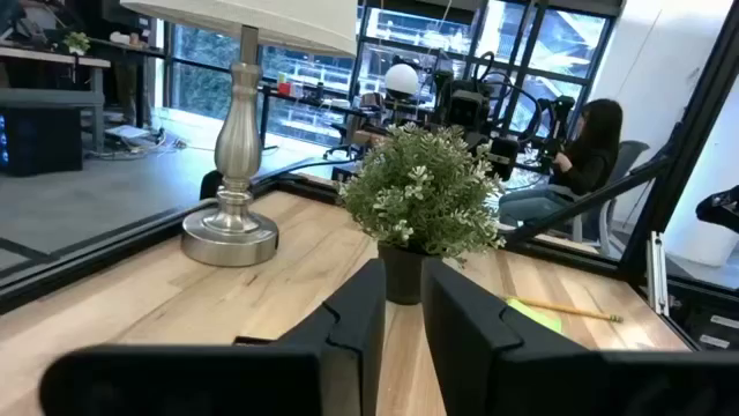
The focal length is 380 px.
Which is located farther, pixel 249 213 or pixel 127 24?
pixel 127 24

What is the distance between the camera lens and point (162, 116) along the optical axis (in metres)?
4.59

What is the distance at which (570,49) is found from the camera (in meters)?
3.74

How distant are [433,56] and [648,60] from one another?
2029 millimetres

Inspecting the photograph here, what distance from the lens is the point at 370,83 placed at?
408.5 centimetres

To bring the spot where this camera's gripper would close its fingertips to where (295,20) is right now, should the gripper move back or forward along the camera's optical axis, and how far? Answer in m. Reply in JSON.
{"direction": "forward", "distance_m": 0.238}

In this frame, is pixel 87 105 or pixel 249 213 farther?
pixel 87 105

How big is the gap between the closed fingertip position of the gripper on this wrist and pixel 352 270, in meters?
0.43

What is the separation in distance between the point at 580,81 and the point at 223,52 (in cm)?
388.0

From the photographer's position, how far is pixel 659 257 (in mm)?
648

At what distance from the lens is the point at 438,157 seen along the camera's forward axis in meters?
0.40

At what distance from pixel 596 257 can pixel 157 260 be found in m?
0.79

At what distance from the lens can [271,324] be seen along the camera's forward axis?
38.8cm

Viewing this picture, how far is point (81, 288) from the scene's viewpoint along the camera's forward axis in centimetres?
37.9

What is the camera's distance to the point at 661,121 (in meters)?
3.56

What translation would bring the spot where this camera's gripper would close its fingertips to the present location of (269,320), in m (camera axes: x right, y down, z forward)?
(-0.118, 0.095, 0.282)

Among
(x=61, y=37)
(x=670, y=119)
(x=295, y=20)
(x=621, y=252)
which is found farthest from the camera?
(x=670, y=119)

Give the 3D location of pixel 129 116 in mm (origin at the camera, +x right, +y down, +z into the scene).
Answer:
(-2749, -1084, 4206)

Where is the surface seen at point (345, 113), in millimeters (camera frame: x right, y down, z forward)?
(-287, -1070, 4092)

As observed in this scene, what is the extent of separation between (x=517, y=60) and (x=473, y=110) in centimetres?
375.6

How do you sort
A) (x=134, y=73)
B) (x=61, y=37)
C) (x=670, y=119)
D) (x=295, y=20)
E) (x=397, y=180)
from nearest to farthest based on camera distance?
1. (x=295, y=20)
2. (x=397, y=180)
3. (x=61, y=37)
4. (x=670, y=119)
5. (x=134, y=73)

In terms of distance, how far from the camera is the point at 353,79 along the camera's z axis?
4.11 metres

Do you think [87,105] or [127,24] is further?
[127,24]

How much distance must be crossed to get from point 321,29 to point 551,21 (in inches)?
166.35

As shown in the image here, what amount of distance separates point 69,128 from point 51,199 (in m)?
0.89

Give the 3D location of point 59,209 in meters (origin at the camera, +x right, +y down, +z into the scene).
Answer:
(-1.954, -0.013, 2.312)

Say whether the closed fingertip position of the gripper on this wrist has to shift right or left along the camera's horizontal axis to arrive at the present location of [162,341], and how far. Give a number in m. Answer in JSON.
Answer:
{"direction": "left", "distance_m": 0.198}
